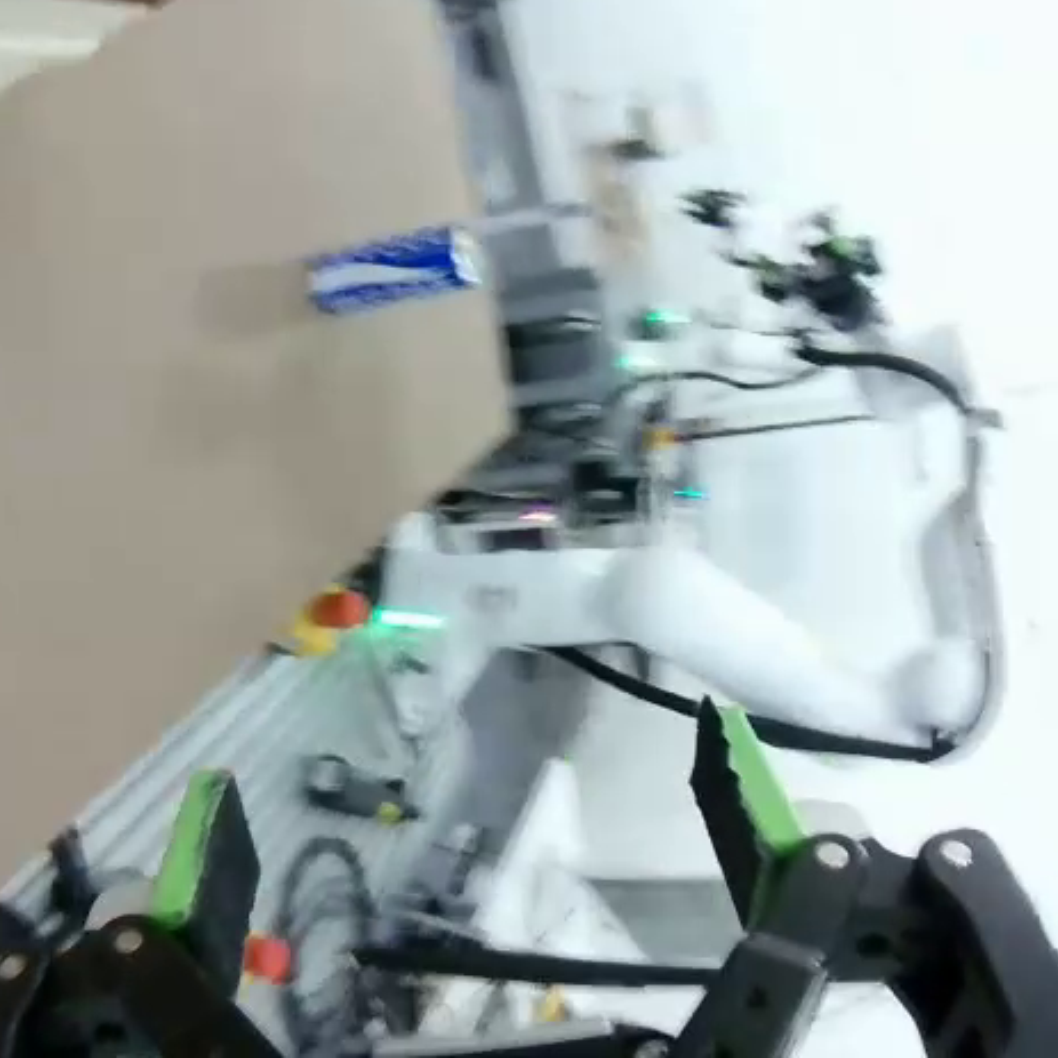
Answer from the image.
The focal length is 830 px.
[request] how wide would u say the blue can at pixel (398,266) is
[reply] 5.2 centimeters.
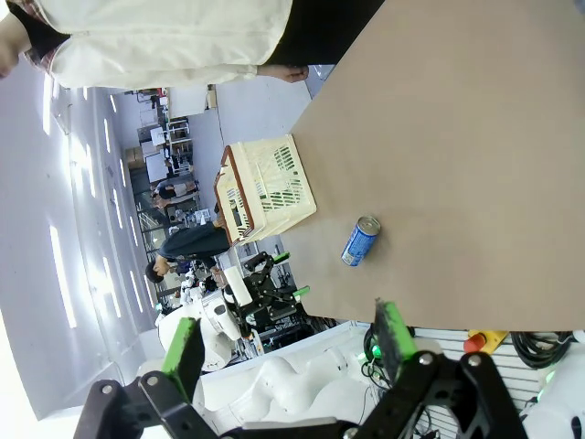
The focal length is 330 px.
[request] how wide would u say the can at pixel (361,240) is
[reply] 5.3 centimeters.
